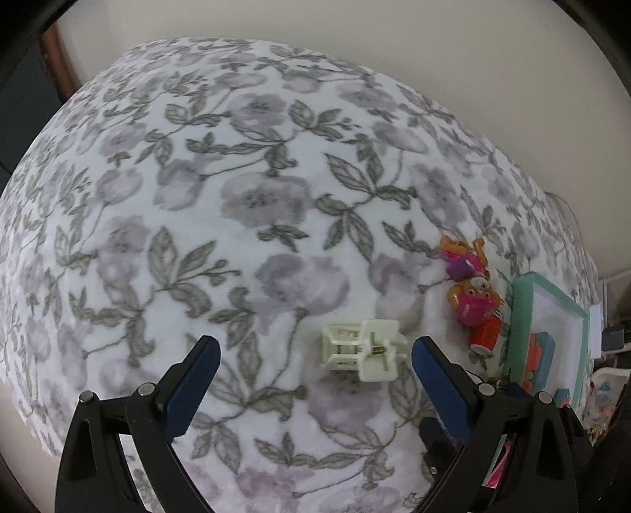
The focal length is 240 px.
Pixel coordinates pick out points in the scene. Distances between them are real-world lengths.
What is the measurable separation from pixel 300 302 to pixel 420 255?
109 millimetres

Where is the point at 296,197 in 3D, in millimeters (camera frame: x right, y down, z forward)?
(-15, -59, 189)

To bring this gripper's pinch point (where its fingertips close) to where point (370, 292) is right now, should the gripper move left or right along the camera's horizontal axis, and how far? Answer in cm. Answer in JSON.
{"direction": "right", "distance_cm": 4.3}

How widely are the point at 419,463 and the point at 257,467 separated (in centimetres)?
13.6

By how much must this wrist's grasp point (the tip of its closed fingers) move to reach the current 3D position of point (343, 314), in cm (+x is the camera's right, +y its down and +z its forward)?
(2.1, -0.3, 4.0)

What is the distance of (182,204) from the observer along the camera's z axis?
17.5 cm

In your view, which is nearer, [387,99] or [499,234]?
[499,234]

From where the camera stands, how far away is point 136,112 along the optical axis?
0.644 ft

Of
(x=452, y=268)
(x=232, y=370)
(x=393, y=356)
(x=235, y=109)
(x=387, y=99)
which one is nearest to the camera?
(x=393, y=356)

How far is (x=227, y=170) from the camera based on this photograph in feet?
0.618

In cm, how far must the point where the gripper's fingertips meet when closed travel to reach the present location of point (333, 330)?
3.7

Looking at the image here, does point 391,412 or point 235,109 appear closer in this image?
point 391,412

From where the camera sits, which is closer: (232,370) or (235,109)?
(232,370)

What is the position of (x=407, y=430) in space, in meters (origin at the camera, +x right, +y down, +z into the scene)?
(0.075, 0.128, 0.153)

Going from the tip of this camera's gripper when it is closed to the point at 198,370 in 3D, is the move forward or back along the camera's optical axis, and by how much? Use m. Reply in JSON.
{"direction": "back", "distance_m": 0.044}

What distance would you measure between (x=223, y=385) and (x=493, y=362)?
0.790ft

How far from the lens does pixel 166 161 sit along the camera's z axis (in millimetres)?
183

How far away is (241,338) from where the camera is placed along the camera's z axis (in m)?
0.157

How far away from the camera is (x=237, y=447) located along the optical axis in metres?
0.134

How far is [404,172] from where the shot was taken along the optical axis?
0.213 metres

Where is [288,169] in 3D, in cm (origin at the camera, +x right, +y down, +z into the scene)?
(-2.2, -8.7, 19.6)

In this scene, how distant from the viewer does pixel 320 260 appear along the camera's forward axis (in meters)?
0.179

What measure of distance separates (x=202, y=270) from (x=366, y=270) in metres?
0.123

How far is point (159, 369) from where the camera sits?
0.140 meters

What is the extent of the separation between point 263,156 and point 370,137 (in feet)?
0.369

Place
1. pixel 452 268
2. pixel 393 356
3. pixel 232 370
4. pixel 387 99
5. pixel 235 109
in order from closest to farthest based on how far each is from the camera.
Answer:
pixel 393 356, pixel 232 370, pixel 452 268, pixel 235 109, pixel 387 99

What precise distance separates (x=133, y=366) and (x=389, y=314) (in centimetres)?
20.3
